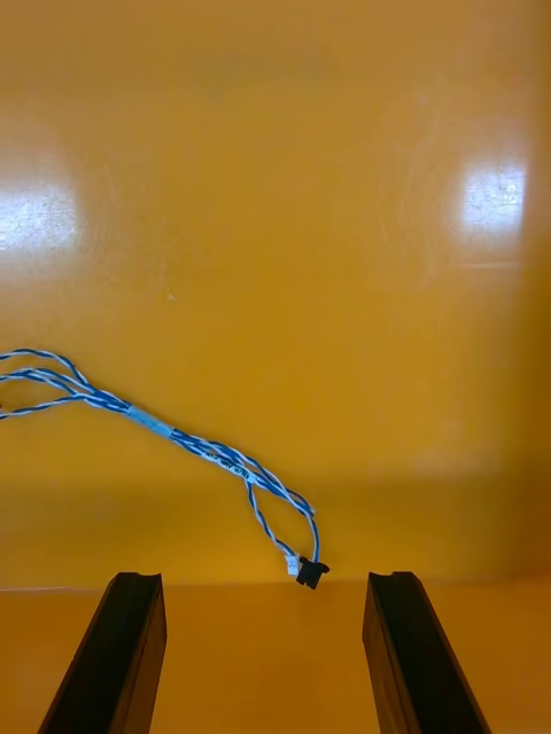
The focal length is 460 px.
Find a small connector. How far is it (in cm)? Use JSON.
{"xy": [310, 575], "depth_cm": 19.4}
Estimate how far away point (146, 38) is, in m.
0.155
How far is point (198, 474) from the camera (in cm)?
18.7
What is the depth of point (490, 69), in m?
0.157
